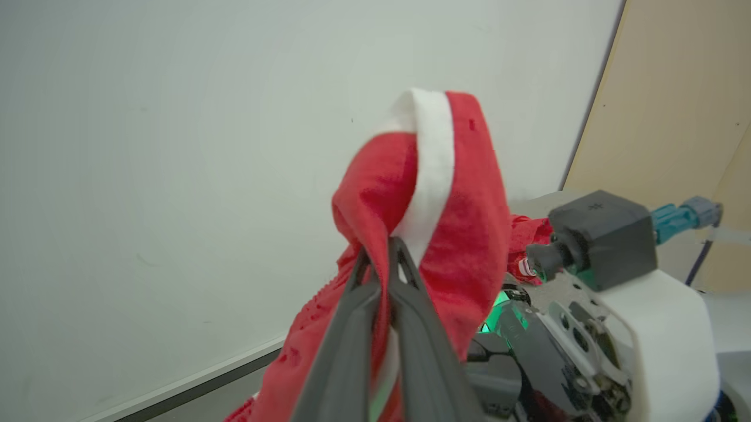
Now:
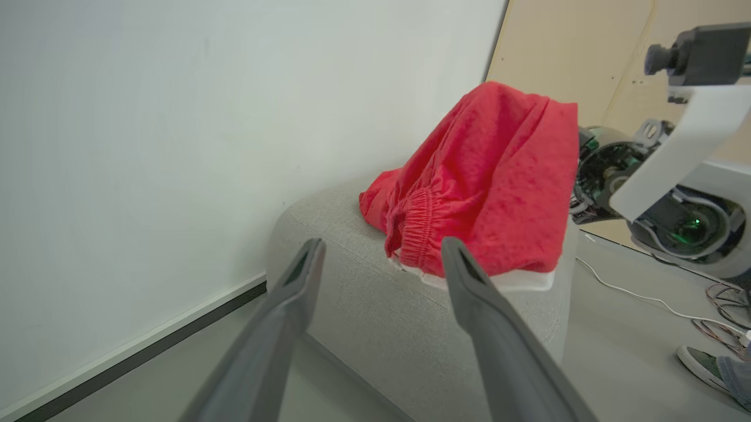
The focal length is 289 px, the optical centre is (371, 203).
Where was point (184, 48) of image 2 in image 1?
[335, 121]
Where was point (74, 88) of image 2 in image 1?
[266, 151]
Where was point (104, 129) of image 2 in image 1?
[279, 179]
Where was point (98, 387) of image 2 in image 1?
[235, 375]
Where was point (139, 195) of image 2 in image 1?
[291, 227]
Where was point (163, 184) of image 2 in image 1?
[307, 220]
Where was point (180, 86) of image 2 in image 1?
[329, 147]
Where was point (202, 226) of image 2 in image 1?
[326, 254]
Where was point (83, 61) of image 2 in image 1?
[274, 133]
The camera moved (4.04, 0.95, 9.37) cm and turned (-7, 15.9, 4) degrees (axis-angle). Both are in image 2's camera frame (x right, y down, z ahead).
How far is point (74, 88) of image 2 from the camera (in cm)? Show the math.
Match in image 1: (266, 151)
Lens distortion: too large to triangulate
Depth by eye ≈ 34.1 cm
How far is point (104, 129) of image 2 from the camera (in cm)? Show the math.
Match in image 1: (279, 179)
Lens distortion: too large to triangulate
Depth by eye ≈ 38.4 cm
